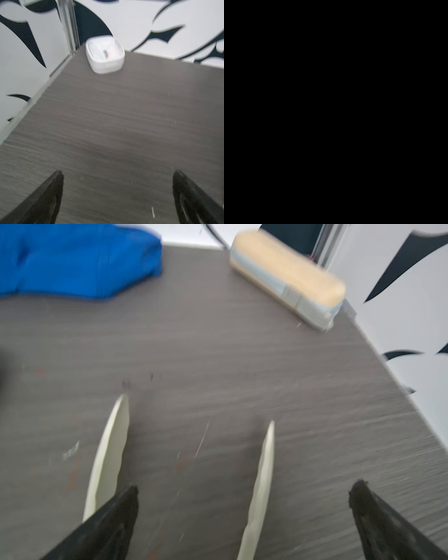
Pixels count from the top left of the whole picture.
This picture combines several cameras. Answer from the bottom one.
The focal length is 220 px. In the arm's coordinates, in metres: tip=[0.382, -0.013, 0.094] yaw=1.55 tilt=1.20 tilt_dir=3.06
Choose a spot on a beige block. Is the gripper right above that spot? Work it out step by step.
Beige block: pixel (289, 277)
Going straight down, the gripper lands at: (229, 526)
Error right in the picture ≈ 0.065 m
Error up in the picture ≈ 0.249 m
Picture right, in the arm's axes = (cos(yaw), sin(yaw)) = (cos(1.55), sin(1.55)) = (0.021, 1.000)
Picture up, in the arm's axes = (-sin(yaw), cos(yaw)) = (-1.000, 0.021)
Move = error right × picture right + error up × picture up = 0.065 × (0.021, 1.000) + 0.249 × (-1.000, 0.021) = (-0.248, 0.070) m
Goal = tip + move = (0.382, -0.013) + (-0.248, 0.070) = (0.134, 0.057) m
Length of the move = √((-0.248)² + 0.070²) = 0.258 m
Lined up (within 0.02 m)? 0.258 ≥ 0.02, so no
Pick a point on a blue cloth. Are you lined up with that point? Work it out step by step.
Blue cloth: pixel (44, 250)
Going straight down, the gripper lands at: (229, 526)
Error right in the picture ≈ -0.196 m
Error up in the picture ≈ 0.206 m
Picture right, in the arm's axes = (cos(yaw), sin(yaw)) = (cos(1.55), sin(1.55)) = (0.021, 1.000)
Picture up, in the arm's axes = (-sin(yaw), cos(yaw)) = (-1.000, 0.021)
Move = error right × picture right + error up × picture up = -0.196 × (0.021, 1.000) + 0.206 × (-1.000, 0.021) = (-0.210, -0.192) m
Goal = tip + move = (0.382, -0.013) + (-0.210, -0.192) = (0.172, -0.205) m
Length of the move = √((-0.210)² + (-0.192)²) = 0.285 m
Lined up (within 0.02 m)? 0.285 ≥ 0.02, so no
